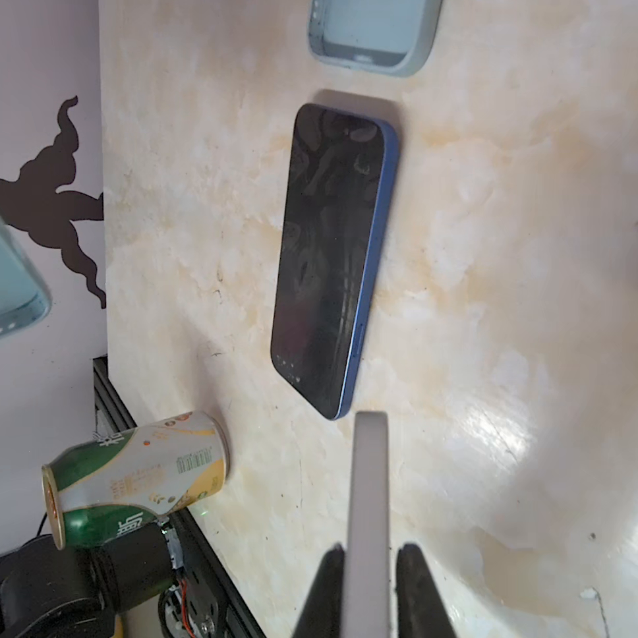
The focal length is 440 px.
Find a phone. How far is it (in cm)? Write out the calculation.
Pixel: (344, 157)
Edges: (303, 396), (350, 113)
Span in pixels = sqrt((350 - 303)^2 + (396 - 113)^2) = 287 px
Real span ≈ 14.4 cm
Depth = focal length * real span / span in pixels = 440 * 14.4 / 287 = 22.1 cm
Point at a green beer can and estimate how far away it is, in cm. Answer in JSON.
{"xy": [120, 481], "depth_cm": 29.6}
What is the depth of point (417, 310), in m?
0.20
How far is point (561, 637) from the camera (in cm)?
16.8
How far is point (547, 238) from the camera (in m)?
0.15
